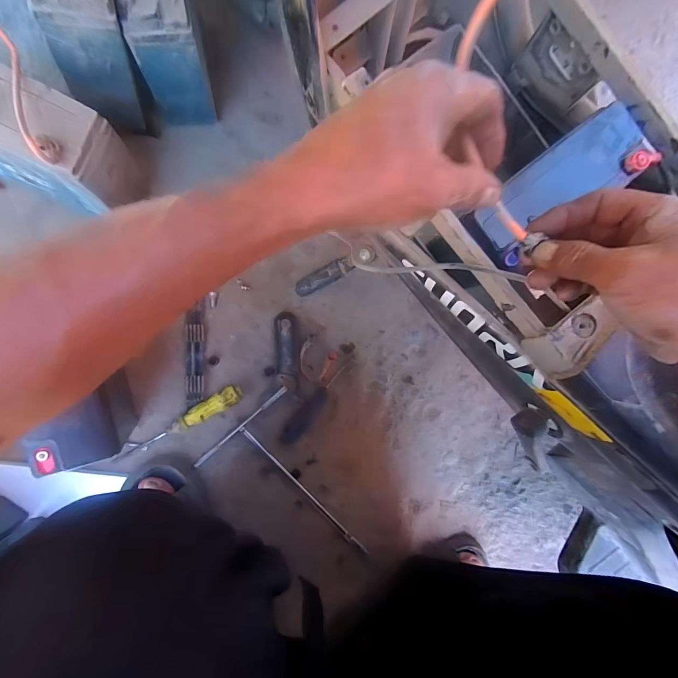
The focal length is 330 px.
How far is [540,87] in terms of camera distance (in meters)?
0.396

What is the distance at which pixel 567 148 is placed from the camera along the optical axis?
0.308 metres

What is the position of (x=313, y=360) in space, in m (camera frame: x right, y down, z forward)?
(-0.043, 0.037, 0.540)

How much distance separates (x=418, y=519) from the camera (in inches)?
22.06

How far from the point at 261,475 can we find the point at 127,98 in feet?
1.812

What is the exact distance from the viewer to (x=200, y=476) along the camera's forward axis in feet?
1.610

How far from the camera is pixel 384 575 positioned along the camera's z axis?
524 millimetres

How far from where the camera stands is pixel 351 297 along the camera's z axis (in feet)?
1.815

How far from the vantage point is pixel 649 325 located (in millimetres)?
195

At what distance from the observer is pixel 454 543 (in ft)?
1.831

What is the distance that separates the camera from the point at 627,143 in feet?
1.018

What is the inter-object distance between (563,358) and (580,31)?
30.3 cm

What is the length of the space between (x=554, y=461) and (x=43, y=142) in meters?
0.676

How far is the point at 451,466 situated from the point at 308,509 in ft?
0.839

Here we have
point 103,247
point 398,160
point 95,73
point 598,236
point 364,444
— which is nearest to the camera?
point 103,247

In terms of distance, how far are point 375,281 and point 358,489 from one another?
34.5 centimetres

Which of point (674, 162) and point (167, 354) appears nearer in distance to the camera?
point (674, 162)

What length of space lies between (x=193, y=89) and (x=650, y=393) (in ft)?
2.065

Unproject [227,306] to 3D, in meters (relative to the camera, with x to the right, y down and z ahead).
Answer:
(-0.176, -0.051, 0.518)

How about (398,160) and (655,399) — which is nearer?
(398,160)

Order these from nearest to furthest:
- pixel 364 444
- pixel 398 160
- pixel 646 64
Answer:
pixel 398 160, pixel 364 444, pixel 646 64

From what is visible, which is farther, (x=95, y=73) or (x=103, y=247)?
(x=95, y=73)

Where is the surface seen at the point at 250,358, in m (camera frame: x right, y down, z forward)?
(-0.141, 0.031, 0.523)
